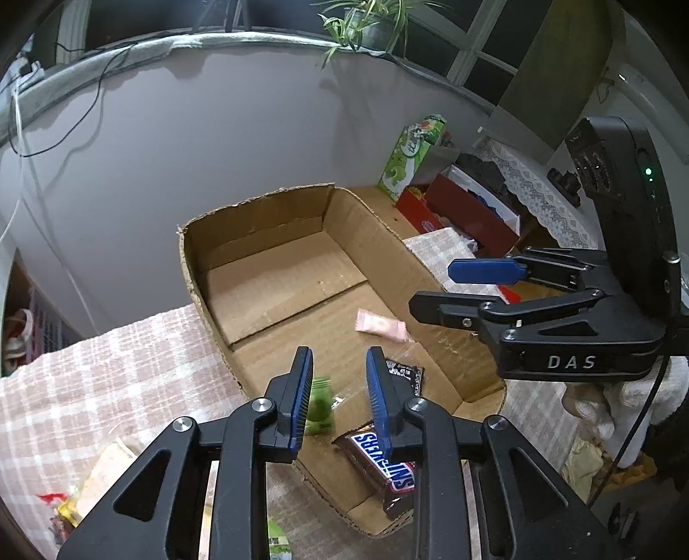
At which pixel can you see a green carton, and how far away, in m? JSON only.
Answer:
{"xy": [411, 155], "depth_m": 0.721}

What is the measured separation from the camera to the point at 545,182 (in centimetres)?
81.4

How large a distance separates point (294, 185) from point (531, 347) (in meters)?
0.697

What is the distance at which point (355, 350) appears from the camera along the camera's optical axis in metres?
0.227

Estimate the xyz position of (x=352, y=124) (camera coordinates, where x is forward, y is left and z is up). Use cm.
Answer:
(60.2, -3.3, 42.4)

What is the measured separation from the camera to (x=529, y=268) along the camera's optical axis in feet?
0.483

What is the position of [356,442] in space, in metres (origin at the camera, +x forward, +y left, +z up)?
(0.159, -0.012, -0.107)

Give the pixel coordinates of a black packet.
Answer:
(405,372)

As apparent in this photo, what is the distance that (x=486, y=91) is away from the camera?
136.3 centimetres

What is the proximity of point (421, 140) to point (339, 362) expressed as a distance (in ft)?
2.344

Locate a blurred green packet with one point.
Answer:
[321, 407]

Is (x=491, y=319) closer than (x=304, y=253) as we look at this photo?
Yes

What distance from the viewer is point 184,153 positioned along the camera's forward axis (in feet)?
1.389

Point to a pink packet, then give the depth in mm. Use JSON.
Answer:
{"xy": [381, 325], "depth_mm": 246}

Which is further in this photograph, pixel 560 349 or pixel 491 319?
pixel 491 319

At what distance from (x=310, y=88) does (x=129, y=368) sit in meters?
0.593

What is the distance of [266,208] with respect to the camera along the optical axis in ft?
0.751

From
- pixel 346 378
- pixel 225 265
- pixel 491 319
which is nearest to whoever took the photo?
pixel 491 319

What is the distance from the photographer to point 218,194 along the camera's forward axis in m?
0.560

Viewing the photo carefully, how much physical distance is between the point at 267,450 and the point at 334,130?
69.3 centimetres

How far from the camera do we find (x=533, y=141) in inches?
41.51

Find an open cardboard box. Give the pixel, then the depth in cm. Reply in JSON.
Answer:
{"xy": [258, 224], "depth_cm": 23.6}
